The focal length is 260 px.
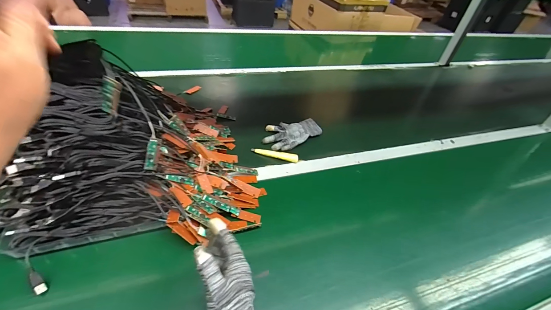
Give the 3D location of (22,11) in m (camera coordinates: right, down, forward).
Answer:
(-0.186, -0.106, 0.195)

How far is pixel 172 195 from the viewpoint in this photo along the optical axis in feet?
1.676

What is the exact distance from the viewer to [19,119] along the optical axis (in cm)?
20.1

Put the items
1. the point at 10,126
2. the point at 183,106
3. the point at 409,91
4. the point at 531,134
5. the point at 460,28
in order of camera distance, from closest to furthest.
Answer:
the point at 10,126 → the point at 183,106 → the point at 531,134 → the point at 460,28 → the point at 409,91

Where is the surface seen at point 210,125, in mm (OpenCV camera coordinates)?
(-171, -76, 693)

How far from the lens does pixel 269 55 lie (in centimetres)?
184.0

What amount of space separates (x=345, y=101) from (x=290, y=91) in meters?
0.767

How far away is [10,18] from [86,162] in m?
0.305

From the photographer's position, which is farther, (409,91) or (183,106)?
(409,91)

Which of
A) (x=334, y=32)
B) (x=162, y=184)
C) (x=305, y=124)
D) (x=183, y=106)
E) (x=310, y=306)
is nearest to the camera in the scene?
(x=310, y=306)

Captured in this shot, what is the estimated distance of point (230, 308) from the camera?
31.9cm

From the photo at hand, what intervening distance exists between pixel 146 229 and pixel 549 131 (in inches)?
54.87

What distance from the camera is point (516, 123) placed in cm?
113.9

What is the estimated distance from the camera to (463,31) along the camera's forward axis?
4.280 feet

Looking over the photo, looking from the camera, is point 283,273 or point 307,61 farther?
point 307,61

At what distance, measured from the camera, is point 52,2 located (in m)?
1.398

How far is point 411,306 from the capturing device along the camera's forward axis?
44.7cm

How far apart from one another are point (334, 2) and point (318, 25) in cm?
20.6

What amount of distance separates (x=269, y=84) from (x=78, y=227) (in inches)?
32.13

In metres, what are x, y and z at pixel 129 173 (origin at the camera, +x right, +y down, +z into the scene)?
(-0.266, 0.033, 0.481)

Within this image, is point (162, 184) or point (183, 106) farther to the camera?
point (183, 106)

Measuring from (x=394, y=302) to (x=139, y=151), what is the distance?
539 mm

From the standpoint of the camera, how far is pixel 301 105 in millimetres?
1931
